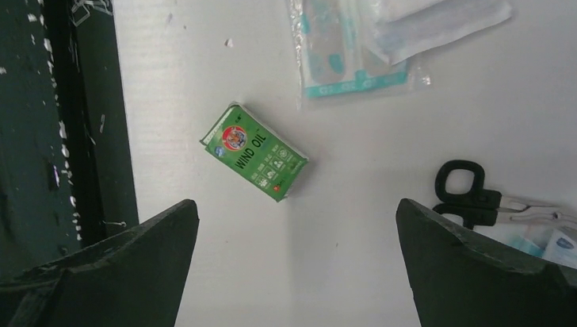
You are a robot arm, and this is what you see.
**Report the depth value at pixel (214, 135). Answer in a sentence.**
The estimated depth of pixel (214, 135) from the camera is 208 mm.

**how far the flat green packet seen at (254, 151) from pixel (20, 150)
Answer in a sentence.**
The direct distance between the flat green packet seen at (254, 151) and pixel (20, 150) works out to 156 mm.

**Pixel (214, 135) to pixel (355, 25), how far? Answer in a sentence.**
Taking depth into account, pixel (214, 135) and pixel (355, 25) are 108 mm apart.

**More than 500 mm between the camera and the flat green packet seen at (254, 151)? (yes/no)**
No.

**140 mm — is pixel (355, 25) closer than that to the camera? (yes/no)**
No.

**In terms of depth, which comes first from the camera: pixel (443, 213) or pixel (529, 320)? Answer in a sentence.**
Out of pixel (443, 213) and pixel (529, 320), closest to the camera is pixel (529, 320).

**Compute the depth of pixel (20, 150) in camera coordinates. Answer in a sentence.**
The camera sees pixel (20, 150) at a depth of 227 mm.

